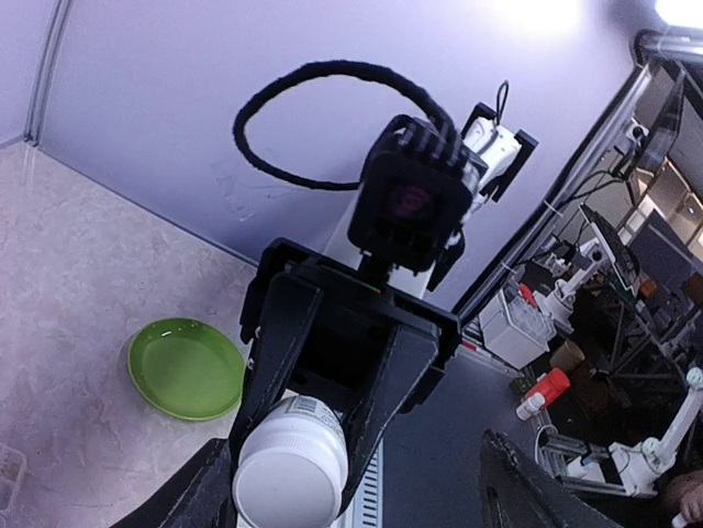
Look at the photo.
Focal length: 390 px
Estimate depth: the surface at (422, 23).
a: 8.9 inches
b: 21.0 inches
c: 32.3 inches
d: 13.7 inches
=> b
I want the one farther from the camera, the surface at (242, 42) or the surface at (494, 496).
a: the surface at (242, 42)
b: the surface at (494, 496)
=> a
Depth of the surface at (238, 52) from the viewer?
a: 11.3 inches
b: 5.7 inches
c: 22.4 inches
d: 2.9 inches
=> c
Please compute the straight-line distance between the surface at (238, 52) and the surface at (422, 23).
a: 12.1 inches
b: 25.5 inches
=> a
Measure how far the surface at (494, 496) and the surface at (242, 42) are from each other.
a: 26.7 inches
b: 55.1 inches
c: 113.4 inches
=> a
distance from camera to the surface at (246, 21)?
a: 21.3 inches
b: 10.8 inches
c: 5.5 inches
=> a
